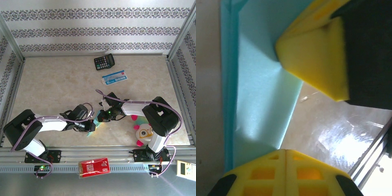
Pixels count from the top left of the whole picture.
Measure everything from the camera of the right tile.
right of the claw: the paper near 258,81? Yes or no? No.
